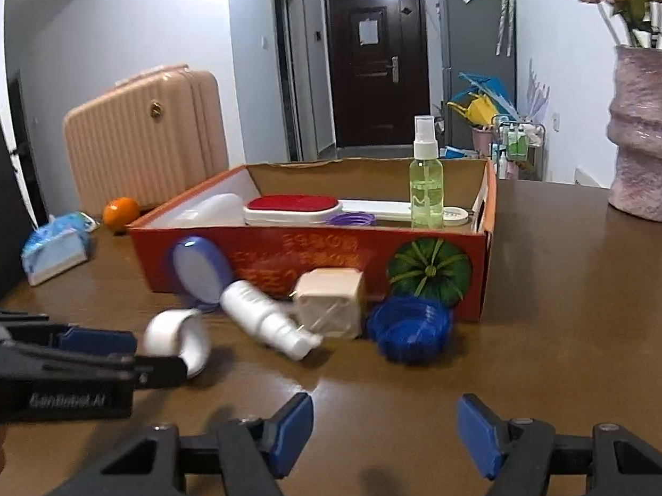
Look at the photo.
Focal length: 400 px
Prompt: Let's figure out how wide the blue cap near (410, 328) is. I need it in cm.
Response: 5.3 centimetres.

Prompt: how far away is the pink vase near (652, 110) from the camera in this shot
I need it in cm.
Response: 36.8 centimetres.

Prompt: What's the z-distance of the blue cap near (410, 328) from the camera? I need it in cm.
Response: 24.9 centimetres.

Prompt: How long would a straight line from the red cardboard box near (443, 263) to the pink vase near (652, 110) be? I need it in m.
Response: 0.383 metres.

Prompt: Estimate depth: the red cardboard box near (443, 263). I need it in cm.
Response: 25.9 centimetres.

